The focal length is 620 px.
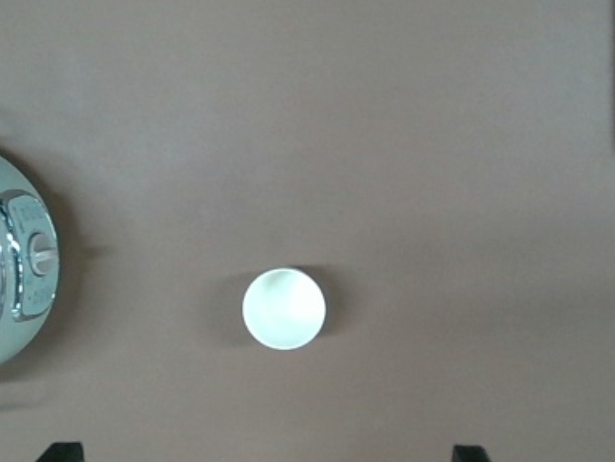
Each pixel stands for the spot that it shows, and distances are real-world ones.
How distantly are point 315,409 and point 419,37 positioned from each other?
1.341 feet

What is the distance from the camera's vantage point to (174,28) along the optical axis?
64.2 cm

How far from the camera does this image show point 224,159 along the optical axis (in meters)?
0.653

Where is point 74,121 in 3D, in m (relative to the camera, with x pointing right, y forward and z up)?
(-0.243, 0.651, 0.115)

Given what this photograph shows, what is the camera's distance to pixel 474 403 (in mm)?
672

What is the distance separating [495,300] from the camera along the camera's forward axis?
26.08 inches

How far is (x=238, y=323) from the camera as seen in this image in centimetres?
66.7

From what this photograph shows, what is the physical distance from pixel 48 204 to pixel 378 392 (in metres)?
0.405

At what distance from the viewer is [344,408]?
0.674 meters

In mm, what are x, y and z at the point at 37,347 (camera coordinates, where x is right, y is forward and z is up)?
(-293, 671, -127)

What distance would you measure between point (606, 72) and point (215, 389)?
529 mm

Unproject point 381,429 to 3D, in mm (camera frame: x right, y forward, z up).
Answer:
(81, 675, -217)

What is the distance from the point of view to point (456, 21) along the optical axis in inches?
25.17

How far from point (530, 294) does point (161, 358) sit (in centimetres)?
40.3

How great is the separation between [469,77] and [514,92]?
49mm

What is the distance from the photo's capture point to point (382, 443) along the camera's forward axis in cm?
67.6

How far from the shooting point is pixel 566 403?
26.40 inches

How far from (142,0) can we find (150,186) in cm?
19.0
